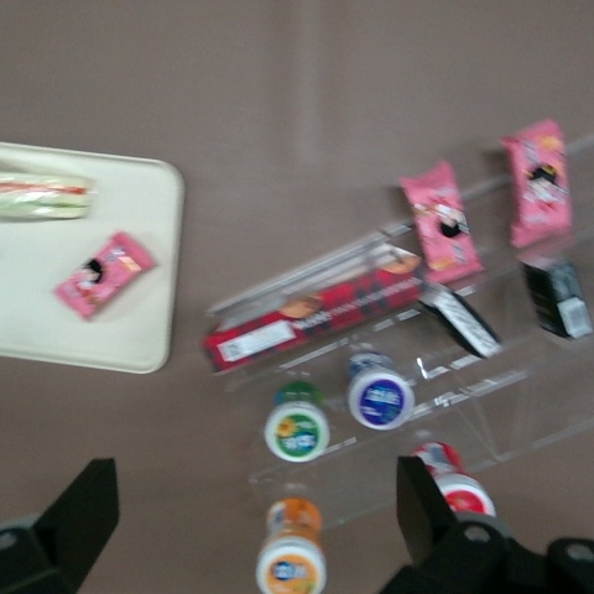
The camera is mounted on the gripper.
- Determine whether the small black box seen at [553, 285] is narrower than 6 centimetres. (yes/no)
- Yes.
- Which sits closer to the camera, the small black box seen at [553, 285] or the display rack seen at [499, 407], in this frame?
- The small black box.
